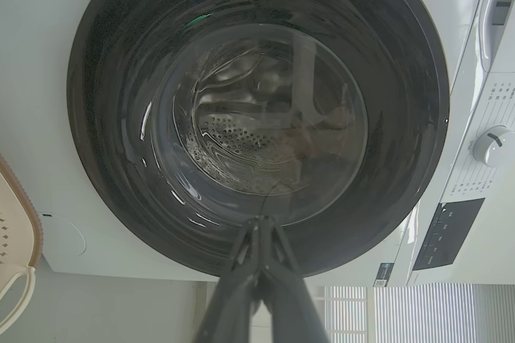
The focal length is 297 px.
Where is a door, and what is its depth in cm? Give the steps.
Pixel: (124, 180)
Opposite edges: (73, 137), (444, 137)
Apparent span = 444 - 73 = 371 px
Physical span ≈ 49.8 cm
Depth = focal length * physical span / apparent span = 297 * 49.8 / 371 = 39.9 cm
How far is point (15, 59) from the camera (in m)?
0.385
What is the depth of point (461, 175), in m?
0.451
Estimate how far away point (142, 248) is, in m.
0.568
